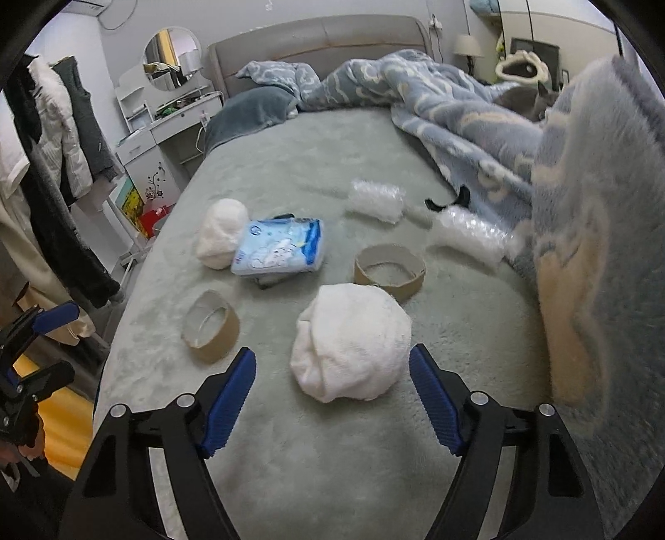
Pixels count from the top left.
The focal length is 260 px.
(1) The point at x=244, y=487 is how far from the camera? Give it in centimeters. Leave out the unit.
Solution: 10.3
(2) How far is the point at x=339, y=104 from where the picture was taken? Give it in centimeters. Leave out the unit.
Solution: 79.3
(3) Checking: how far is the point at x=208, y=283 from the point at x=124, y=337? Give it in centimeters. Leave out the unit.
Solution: 12.5
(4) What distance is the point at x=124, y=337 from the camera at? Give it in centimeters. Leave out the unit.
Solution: 21.0
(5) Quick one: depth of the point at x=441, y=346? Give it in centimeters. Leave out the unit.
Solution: 14.7
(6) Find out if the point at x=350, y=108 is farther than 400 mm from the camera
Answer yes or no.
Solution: Yes.
